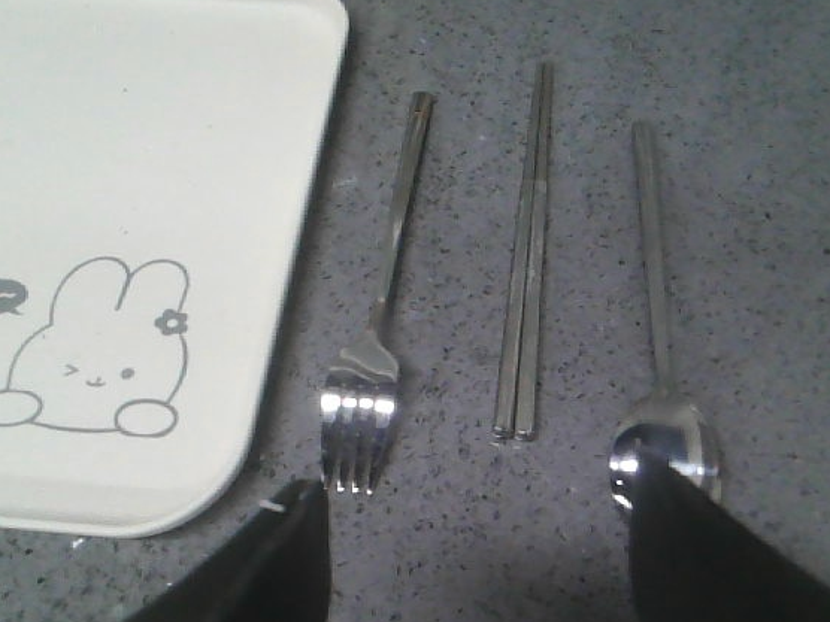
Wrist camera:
Question: Does the white plate at pixel column 164, row 109 lie on the left-hand or right-hand side of the gripper? Reply in plain English.
Answer: To bring the tool in line with the white plate at pixel column 164, row 109, nudge it left.

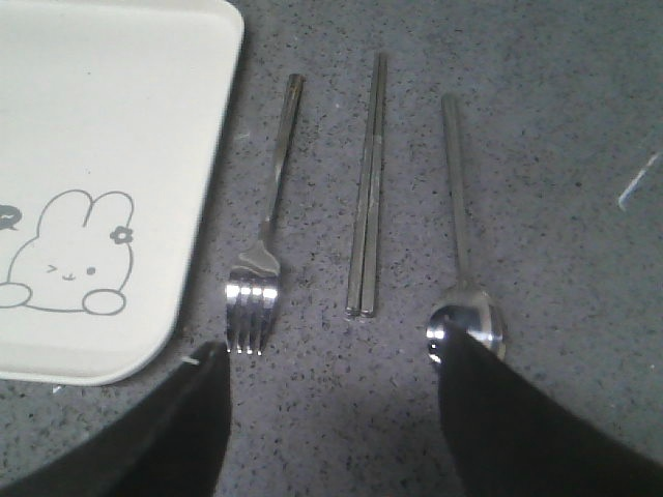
Question: Does the white plate at pixel column 116, row 85 lie on the left-hand or right-hand side of the gripper? Reply in plain English.
Answer: To bring the tool in line with the white plate at pixel column 116, row 85, nudge it left.

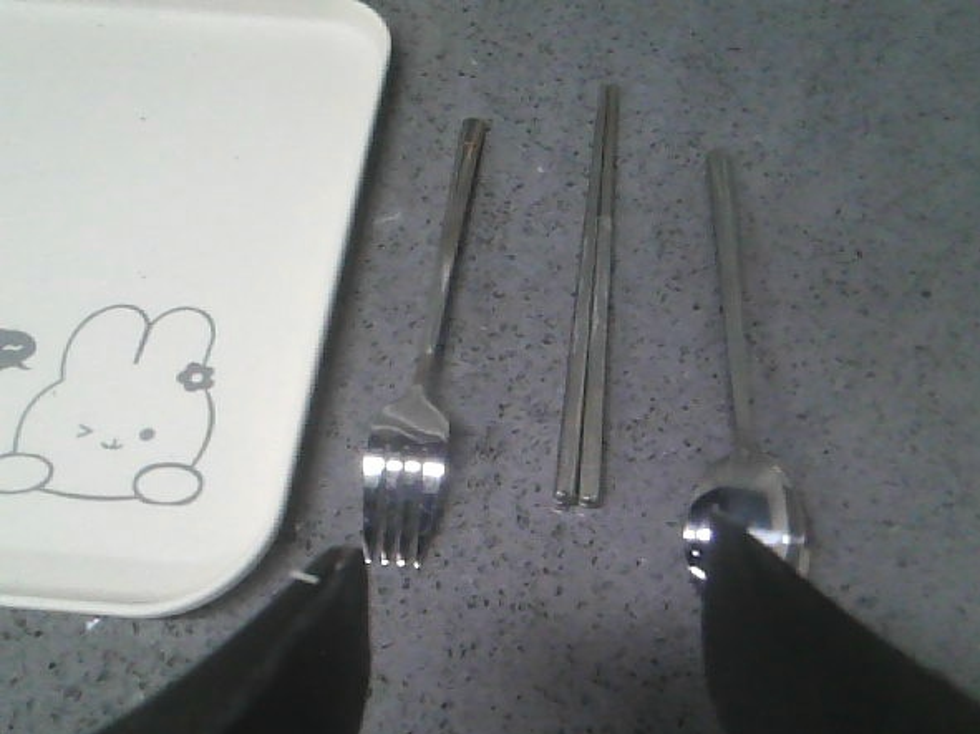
Question: Does the white plate at pixel column 186, row 136 lie on the left-hand or right-hand side of the gripper? Reply in plain English.
Answer: To bring the tool in line with the white plate at pixel column 186, row 136, nudge it left.

